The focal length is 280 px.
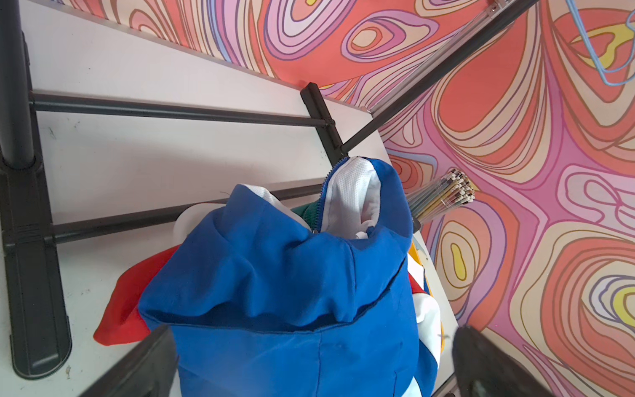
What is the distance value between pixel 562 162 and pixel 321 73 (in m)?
0.60

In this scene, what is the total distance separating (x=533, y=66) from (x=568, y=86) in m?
0.09

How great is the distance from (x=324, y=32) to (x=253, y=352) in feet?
2.15

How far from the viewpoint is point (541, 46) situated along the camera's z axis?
0.67 m

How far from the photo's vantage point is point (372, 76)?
84.2cm

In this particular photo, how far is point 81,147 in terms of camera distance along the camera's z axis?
13.98 inches

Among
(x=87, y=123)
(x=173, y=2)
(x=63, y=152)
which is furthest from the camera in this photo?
(x=173, y=2)

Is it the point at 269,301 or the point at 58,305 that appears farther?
the point at 58,305

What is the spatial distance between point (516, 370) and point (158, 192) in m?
0.43

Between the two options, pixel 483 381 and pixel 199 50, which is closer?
pixel 483 381

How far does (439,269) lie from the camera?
848mm

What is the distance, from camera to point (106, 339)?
0.625 feet

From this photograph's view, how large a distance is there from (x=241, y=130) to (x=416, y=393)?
0.47 m

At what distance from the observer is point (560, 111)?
64.7cm

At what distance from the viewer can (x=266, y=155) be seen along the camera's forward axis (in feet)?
1.84

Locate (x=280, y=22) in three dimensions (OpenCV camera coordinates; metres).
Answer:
(-0.081, -0.358, 0.593)

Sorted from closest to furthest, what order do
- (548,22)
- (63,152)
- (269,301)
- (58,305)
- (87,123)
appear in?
(269,301) → (58,305) → (63,152) → (87,123) → (548,22)

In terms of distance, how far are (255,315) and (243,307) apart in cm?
1.1

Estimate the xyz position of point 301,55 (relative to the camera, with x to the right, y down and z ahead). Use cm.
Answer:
(-4.1, -33.6, 68.9)

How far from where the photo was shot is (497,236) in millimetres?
737

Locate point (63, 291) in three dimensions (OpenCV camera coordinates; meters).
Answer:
(-0.266, 0.091, 0.295)

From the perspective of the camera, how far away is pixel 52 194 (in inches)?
12.53

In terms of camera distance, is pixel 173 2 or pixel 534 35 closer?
pixel 173 2
